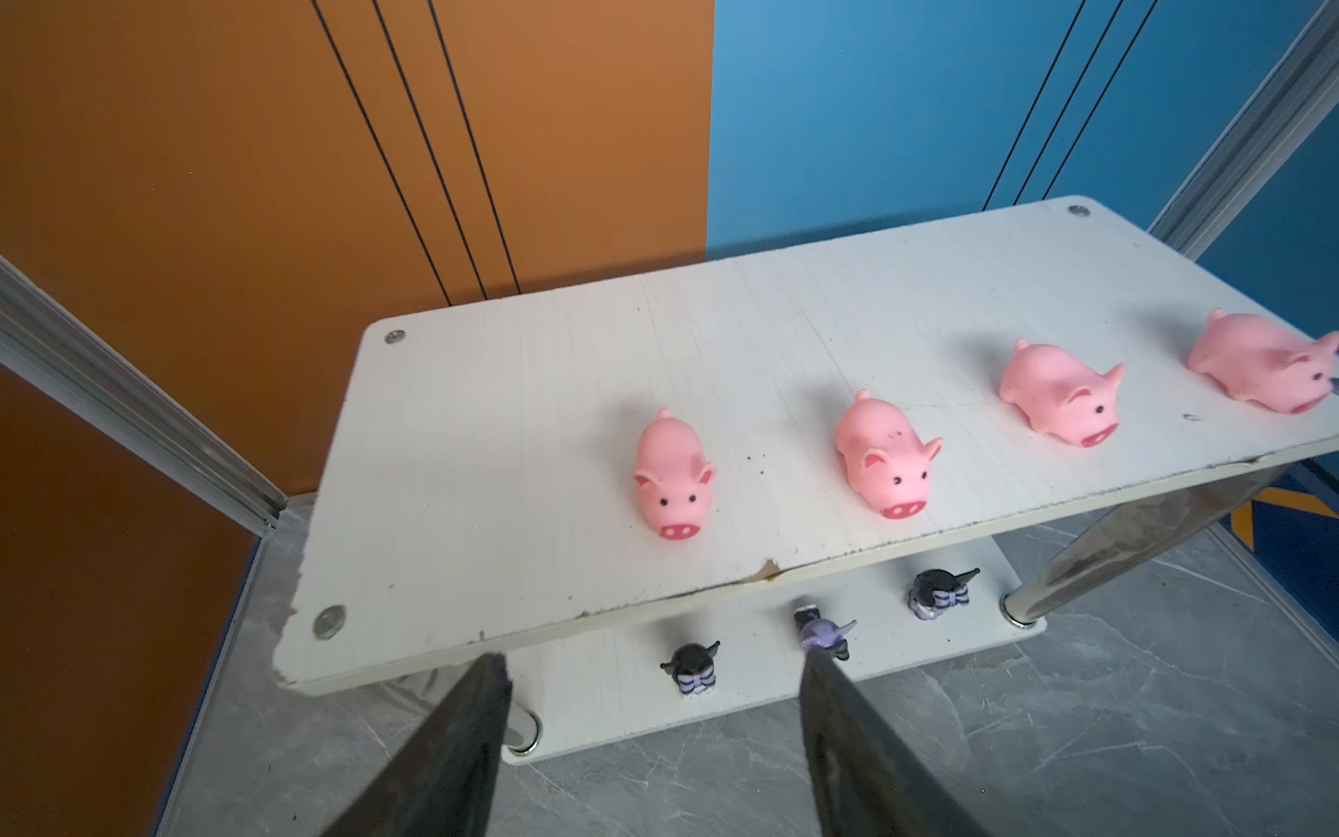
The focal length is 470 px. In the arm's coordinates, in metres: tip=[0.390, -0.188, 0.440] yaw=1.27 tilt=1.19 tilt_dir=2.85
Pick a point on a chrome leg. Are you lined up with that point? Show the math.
Chrome leg: pixel (1141, 527)
Where the gripper would land if lowered vertically: (662, 814)
Error right in the image ≈ 0.318 m
Error up in the image ≈ 0.123 m
Image right, in the arm's axes = (cos(yaw), sin(yaw)) = (cos(1.27), sin(1.27)) = (0.296, 0.955)
Image up, in the arm's axes = (-sin(yaw), cos(yaw)) = (-0.955, 0.296)
Move = error right × image right + error up × image up = 0.318 × (0.296, 0.955) + 0.123 × (-0.955, 0.296) = (-0.023, 0.340) m
Goal = tip + move = (0.390, -0.188) + (-0.023, 0.340) = (0.367, 0.152) m
Distance to move = √((-0.023)² + 0.340²) = 0.341 m
Lined up (within 0.02 m)? 0.341 ≥ 0.02, so no
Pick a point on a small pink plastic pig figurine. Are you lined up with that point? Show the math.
Small pink plastic pig figurine: pixel (881, 448)
Where the gripper would land if lowered vertically: (662, 814)
Error right in the image ≈ 0.091 m
Error up in the image ≈ 0.088 m
Image right, in the arm's axes = (cos(yaw), sin(yaw)) = (cos(1.27), sin(1.27)) = (0.296, 0.955)
Image up, in the arm's axes = (-sin(yaw), cos(yaw)) = (-0.955, 0.296)
Move = error right × image right + error up × image up = 0.091 × (0.296, 0.955) + 0.088 × (-0.955, 0.296) = (-0.057, 0.113) m
Goal = tip + move = (0.390, -0.188) + (-0.057, 0.113) = (0.333, -0.075) m
Distance to move = √((-0.057)² + 0.113²) = 0.127 m
Lined up (within 0.02 m)? 0.127 ≥ 0.02, so no
